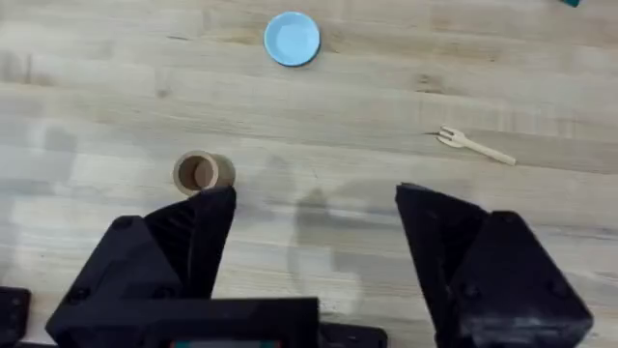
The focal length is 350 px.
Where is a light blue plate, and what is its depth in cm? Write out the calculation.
Location: (293, 32)
Edge pixels: (264, 39), (320, 39)
Size in the image = 320 - 264 = 56 px
True size ≈ 8.0 cm
Depth = focal length * true size / size in the image = 350 * 8.0 / 56 = 50.0 cm
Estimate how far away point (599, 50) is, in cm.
51.1
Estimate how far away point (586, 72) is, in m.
0.509
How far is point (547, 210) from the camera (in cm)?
49.6
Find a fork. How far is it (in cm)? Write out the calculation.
Location: (451, 136)
Edge pixels: (438, 132), (515, 158)
Size in the image = sqrt((515 - 438)^2 + (158 - 132)^2) = 81 px
True size ≈ 11.5 cm
Depth = focal length * true size / size in the image = 350 * 11.5 / 81 = 49.7 cm
